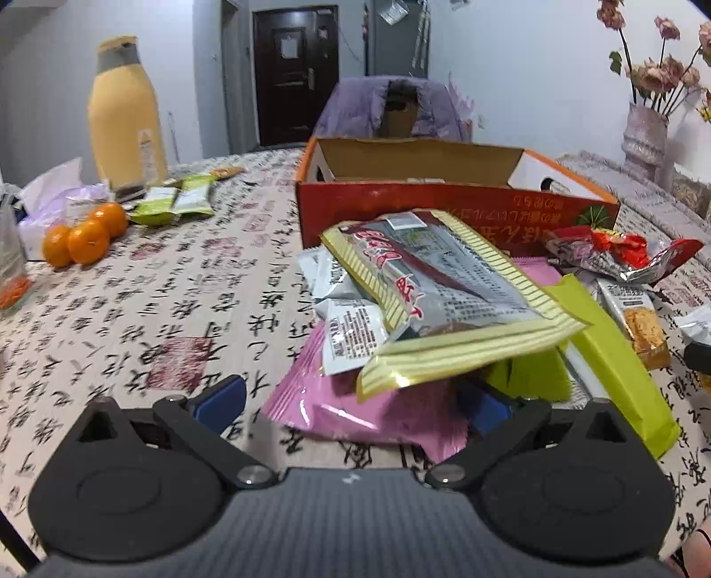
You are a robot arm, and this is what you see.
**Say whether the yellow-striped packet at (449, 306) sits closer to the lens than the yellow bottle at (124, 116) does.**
Yes.

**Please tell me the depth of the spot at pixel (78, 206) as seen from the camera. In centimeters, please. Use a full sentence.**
The spot at pixel (78, 206) appears at a camera distance of 32.3 cm.

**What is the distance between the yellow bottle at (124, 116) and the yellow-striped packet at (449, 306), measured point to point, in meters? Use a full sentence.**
The 3D distance between the yellow bottle at (124, 116) and the yellow-striped packet at (449, 306) comes to 0.584 m.

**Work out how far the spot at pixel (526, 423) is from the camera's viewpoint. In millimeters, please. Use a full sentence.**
From the viewpoint of this photo, the spot at pixel (526, 423) is 74 mm away.

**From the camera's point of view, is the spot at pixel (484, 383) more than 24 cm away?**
No.

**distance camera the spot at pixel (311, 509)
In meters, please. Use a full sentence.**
Looking through the camera, the spot at pixel (311, 509) is about 0.048 m away.

